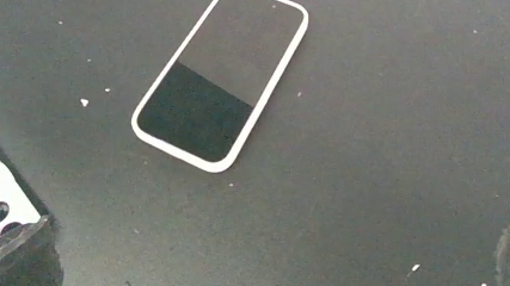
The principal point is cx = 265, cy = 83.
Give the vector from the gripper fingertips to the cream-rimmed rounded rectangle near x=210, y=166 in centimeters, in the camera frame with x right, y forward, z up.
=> (-3.7, 20.4, -1.9)
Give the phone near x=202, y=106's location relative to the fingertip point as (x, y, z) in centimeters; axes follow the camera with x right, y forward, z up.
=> (-4.6, 22.6, 1.8)
